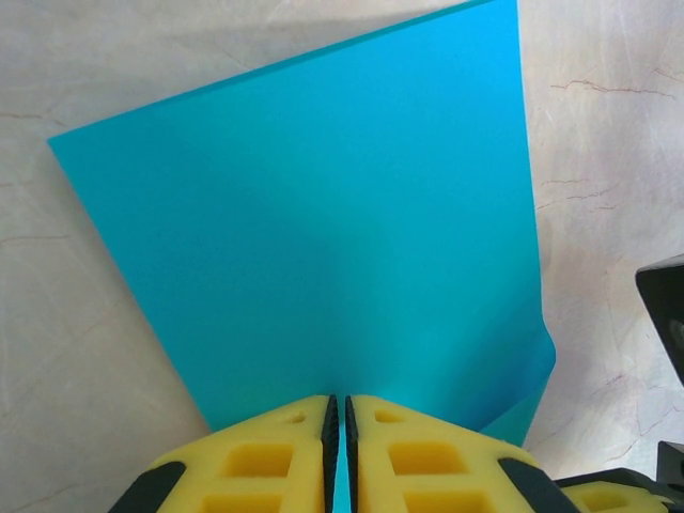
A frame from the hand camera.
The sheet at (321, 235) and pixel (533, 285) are 7.8 centimeters apart.
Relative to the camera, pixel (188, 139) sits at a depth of 6.4 centimeters.
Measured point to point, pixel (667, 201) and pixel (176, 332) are 18.4 centimeters apart.
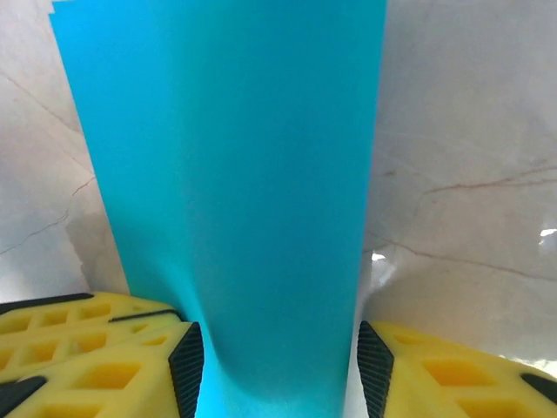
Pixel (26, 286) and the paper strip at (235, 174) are 14.2 centimeters apart.
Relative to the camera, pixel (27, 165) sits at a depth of 12.0 centimeters.
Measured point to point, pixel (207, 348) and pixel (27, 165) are 9.0 centimeters apart.
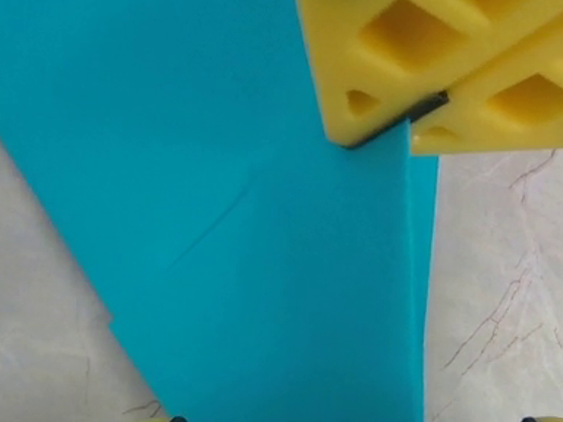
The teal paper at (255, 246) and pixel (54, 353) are 4.8 centimeters apart.
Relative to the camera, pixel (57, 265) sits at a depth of 13.1 centimeters.
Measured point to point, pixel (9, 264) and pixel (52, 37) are 5.3 centimeters apart.
